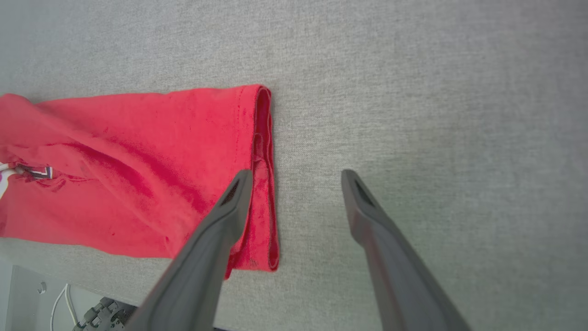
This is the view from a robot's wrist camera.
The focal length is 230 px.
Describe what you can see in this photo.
A red cloth lies folded and wrinkled on the left side of a plain grey surface, with a small metallic item on it near the left edge. Two dark gripper fingers reach in from the bottom. In the lower left corner, past the edge of the surface, there is a white cable and a dark object.
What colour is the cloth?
The cloth is red.
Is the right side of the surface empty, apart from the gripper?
Yes, it's empty.
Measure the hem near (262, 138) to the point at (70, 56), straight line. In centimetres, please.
Approximately 25.4 centimeters.
